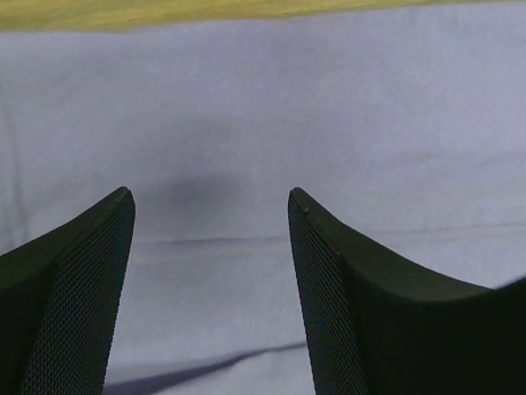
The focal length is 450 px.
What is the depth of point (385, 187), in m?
0.203
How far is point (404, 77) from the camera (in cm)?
20.0
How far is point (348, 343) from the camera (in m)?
0.075
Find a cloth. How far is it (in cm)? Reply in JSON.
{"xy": [433, 123], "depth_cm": 20.2}
